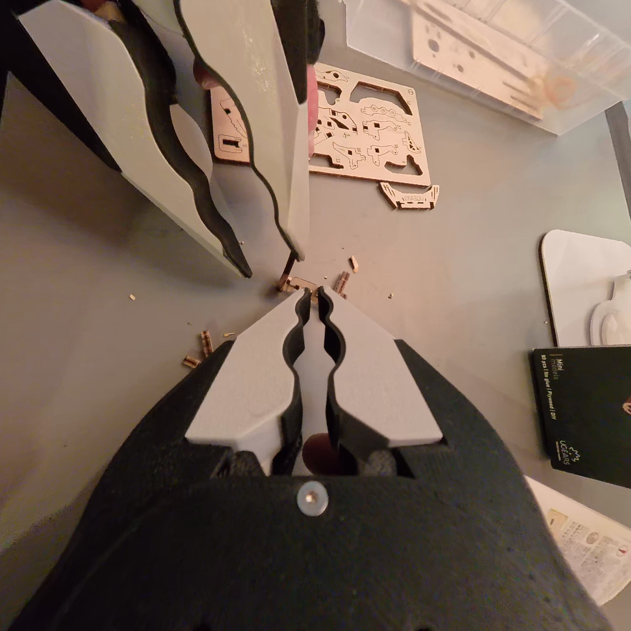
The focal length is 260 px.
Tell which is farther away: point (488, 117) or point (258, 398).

Point (488, 117), it's more distant.

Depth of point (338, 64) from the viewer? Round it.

Estimated at 21 cm.

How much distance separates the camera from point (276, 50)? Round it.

Estimated at 8 cm.

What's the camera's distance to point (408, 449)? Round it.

The depth is 6 cm.

